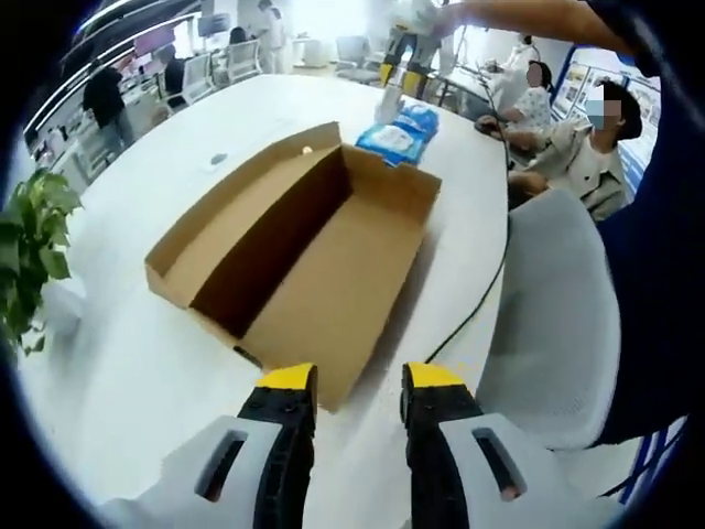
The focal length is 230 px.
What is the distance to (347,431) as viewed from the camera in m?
0.20

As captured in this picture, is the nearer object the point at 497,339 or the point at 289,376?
the point at 289,376

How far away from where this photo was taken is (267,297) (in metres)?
0.26

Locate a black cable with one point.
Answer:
(479, 303)

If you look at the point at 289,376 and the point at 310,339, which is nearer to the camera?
the point at 289,376

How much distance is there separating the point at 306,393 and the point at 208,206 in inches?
12.84

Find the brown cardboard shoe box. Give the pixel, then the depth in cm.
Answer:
(331,237), 32.0 cm

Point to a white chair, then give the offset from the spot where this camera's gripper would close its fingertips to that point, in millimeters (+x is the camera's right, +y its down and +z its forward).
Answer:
(551, 321), offset (259, 28, 103)

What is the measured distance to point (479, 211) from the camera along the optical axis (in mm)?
399

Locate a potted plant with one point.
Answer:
[33,248]

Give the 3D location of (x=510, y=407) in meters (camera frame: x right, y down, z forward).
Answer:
(0.173, 0.167, 0.188)

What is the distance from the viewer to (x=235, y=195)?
1.054ft

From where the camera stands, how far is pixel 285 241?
280 millimetres

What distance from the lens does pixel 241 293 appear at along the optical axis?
232 millimetres

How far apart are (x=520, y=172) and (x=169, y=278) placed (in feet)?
3.37

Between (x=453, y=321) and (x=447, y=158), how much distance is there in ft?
1.30

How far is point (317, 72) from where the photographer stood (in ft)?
10.24

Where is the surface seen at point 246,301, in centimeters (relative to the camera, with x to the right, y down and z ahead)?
(-13.3, 4.5, 24.3)

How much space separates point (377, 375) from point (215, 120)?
2.572 feet

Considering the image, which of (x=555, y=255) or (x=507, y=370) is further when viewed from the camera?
(x=555, y=255)

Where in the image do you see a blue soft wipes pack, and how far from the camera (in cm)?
(399,130), 45.1 cm

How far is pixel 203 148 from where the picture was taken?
0.43 meters
